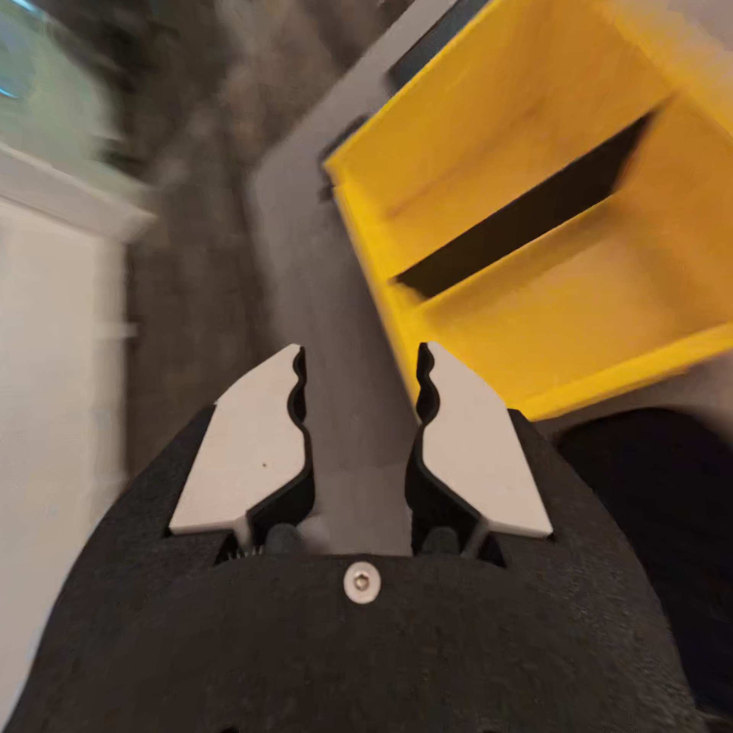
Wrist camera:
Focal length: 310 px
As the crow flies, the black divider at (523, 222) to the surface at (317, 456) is 32.4 centimetres.
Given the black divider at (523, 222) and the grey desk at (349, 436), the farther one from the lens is the grey desk.
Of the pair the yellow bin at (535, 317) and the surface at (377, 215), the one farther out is the surface at (377, 215).
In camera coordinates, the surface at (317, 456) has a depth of 38.1 centimetres.
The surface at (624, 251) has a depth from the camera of 25.5 centimetres.
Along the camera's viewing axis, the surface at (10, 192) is 217.0 centimetres out.
